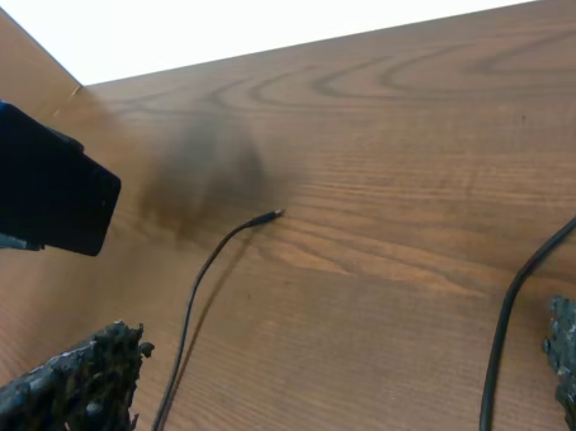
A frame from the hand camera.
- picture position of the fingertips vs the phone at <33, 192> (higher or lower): lower
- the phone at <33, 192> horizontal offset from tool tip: left by 7.7 in
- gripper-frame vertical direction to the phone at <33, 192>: down
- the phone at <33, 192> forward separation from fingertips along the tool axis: 6.8 in
